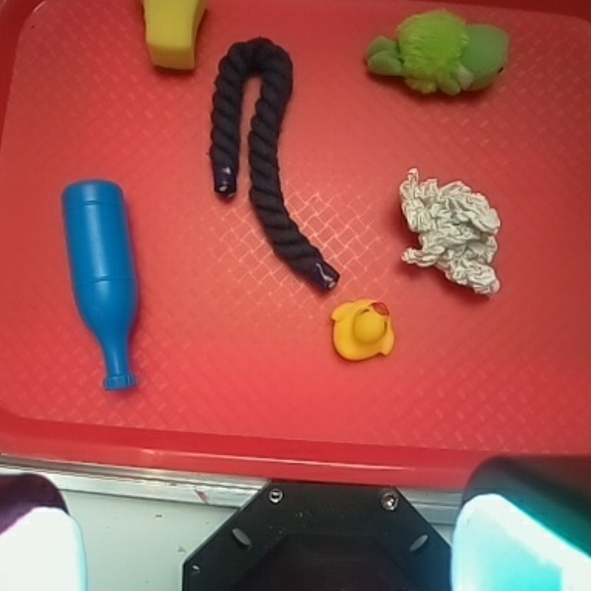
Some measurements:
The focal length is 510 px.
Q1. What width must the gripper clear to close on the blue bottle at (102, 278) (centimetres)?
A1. Just about 3.4 cm.

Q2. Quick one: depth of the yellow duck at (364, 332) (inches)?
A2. Somewhere near 10.9 in.

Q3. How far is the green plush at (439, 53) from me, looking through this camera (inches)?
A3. About 10.9 in from the camera.

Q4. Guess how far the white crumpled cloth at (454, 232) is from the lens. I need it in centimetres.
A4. 26.0 cm or so.

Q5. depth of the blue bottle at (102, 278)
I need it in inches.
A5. It's roughly 10.6 in from the lens.

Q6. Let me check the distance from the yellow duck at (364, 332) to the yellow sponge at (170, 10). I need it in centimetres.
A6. Straight line: 21.5 cm.

